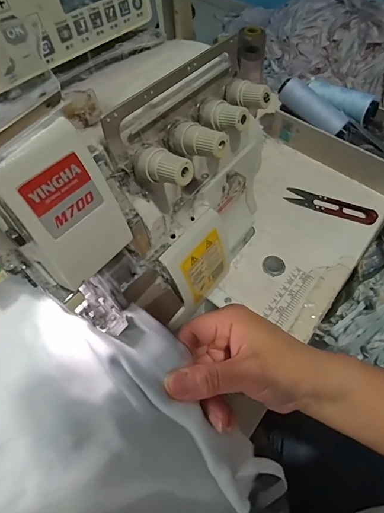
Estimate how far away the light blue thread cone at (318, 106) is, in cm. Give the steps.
Edge pixels: (282, 84), (341, 131)
True size: about 10.5 cm
Apparent size = sqrt((341 - 282)^2 + (131 - 84)^2) = 75 px
Focal length: about 350 px
Depth = focal length * true size / apparent size = 350 * 10.5 / 75 = 49.0 cm
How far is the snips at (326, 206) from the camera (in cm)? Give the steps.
Edge pixels: (286, 190), (378, 216)
True size: about 12.7 cm
Apparent size = sqrt((378 - 286)^2 + (216 - 190)^2) = 96 px
Depth = focal length * true size / apparent size = 350 * 12.7 / 96 = 46.3 cm
